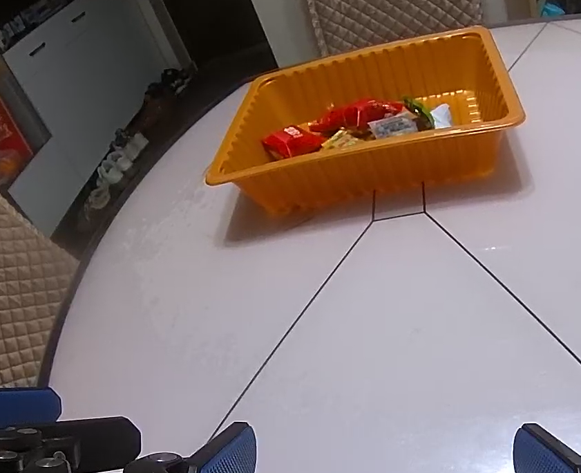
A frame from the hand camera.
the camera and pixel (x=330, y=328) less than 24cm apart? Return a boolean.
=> false
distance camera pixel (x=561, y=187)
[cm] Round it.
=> 39
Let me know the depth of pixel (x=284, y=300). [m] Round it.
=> 0.41
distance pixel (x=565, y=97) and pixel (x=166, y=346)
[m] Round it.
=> 0.47
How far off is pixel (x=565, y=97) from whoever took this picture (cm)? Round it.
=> 48
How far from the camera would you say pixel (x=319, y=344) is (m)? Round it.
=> 0.37
